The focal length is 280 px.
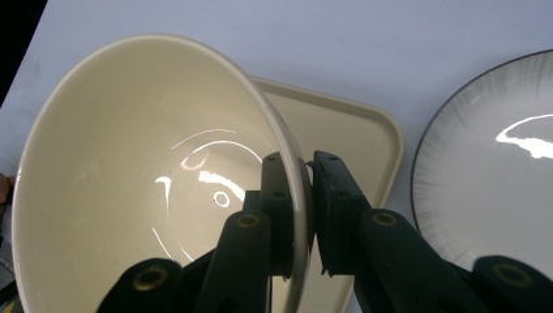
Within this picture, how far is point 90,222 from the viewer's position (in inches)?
6.59

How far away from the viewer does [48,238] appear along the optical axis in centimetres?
15.1

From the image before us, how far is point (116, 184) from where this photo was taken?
0.570ft

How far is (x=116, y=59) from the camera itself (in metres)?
0.12

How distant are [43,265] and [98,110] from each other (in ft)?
0.27

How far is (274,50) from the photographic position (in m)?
0.29

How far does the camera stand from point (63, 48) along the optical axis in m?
0.42

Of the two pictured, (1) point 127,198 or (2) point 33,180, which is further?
(1) point 127,198

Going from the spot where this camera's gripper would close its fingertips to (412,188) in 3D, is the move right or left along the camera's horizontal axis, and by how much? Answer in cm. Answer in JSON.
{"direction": "right", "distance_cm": 9.2}

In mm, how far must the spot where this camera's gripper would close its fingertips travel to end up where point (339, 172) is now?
26

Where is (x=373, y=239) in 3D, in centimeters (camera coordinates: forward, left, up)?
(6.3, -2.2, -1.8)

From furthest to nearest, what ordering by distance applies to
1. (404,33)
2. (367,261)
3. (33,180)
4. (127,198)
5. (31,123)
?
(31,123) > (404,33) > (127,198) > (33,180) > (367,261)

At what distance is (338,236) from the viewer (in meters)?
0.07

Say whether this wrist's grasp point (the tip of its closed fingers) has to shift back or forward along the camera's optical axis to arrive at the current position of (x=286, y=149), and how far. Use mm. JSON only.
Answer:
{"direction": "back", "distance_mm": 32}

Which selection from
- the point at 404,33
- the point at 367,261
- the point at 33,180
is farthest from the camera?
the point at 404,33

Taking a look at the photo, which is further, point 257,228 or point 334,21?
point 334,21

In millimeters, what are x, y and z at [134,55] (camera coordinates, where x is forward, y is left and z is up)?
(114, 57, 41)

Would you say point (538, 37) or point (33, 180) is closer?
point (33, 180)

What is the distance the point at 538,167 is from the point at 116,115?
0.28 m

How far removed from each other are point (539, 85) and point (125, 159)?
282 millimetres

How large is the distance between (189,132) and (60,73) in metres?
0.38

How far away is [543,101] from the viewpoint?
0.649 ft

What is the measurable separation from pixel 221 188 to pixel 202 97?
0.05 metres

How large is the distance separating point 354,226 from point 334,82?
0.21m

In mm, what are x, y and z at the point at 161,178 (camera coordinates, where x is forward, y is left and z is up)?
(177, 72, -14)

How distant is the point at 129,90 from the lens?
13.9cm

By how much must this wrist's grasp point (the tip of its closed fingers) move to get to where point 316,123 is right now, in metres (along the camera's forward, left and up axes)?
(0.143, -0.027, 0.036)
